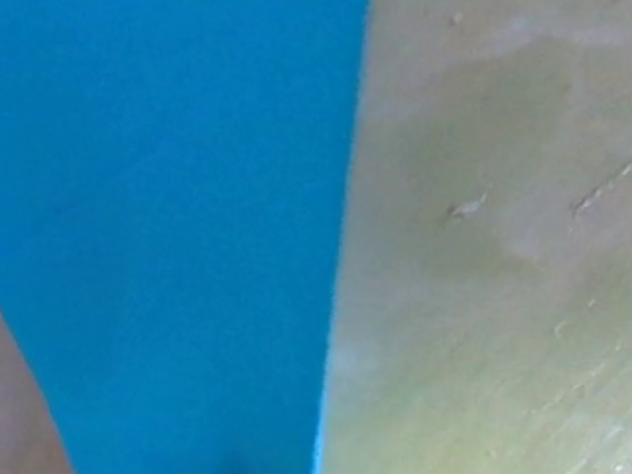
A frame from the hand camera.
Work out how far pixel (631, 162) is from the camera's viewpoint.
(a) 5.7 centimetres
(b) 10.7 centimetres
b
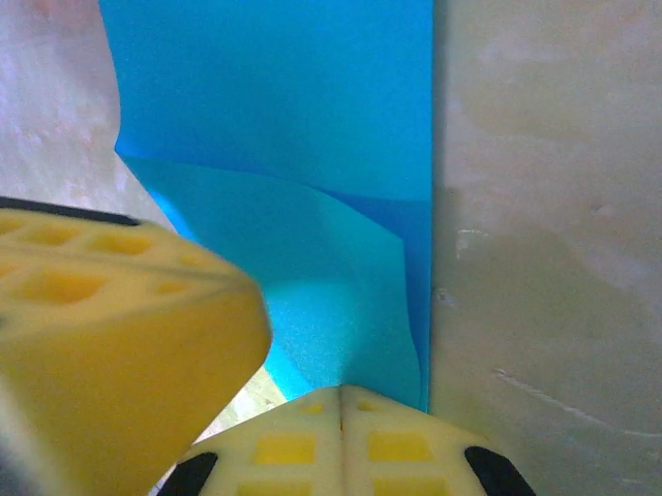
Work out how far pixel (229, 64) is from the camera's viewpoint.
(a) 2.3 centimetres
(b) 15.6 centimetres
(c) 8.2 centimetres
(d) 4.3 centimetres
c
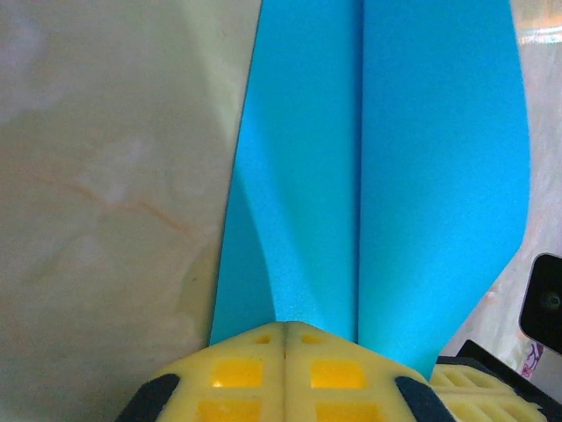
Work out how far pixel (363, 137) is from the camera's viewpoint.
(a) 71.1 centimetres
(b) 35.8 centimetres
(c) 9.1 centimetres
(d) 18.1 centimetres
c
